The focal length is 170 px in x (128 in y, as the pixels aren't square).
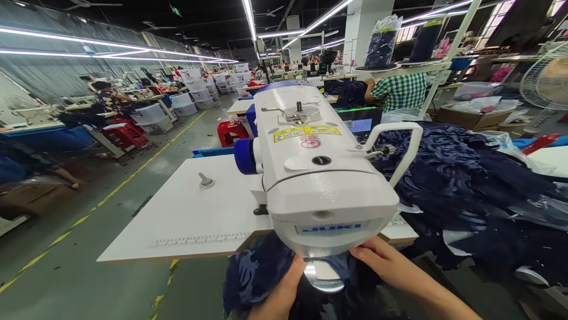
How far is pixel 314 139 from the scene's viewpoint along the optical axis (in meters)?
0.139

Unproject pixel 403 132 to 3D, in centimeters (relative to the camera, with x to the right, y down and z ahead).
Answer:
(35.7, -10.7, 49.4)

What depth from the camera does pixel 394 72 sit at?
474mm

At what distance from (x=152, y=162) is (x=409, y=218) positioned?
3203mm

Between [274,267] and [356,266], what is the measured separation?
0.120 m

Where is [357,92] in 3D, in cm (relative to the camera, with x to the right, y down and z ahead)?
(73.2, -89.7, 163.8)

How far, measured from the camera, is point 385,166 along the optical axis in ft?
1.448

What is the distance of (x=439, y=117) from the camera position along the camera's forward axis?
5.911 ft

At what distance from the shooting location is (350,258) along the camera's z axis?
250mm

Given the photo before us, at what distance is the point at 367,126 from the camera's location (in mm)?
403

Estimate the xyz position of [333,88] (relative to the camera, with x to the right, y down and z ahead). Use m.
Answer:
(0.506, -0.973, 1.672)

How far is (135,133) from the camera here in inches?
142.34

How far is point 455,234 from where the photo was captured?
349 millimetres

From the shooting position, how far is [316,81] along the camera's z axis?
6.765 feet
